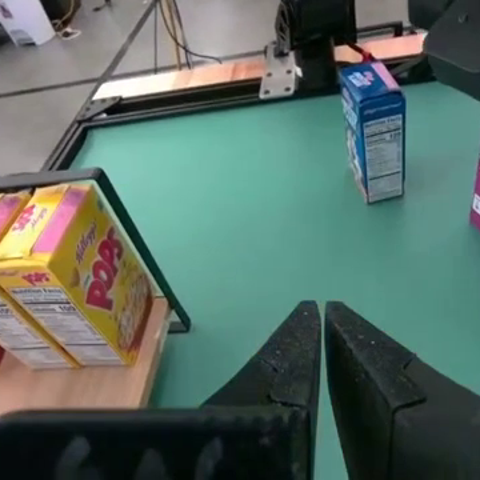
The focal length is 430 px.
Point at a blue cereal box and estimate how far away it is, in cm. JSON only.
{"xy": [376, 131], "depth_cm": 39.8}
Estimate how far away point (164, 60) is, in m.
2.965
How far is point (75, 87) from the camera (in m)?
2.925
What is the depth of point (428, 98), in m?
0.567
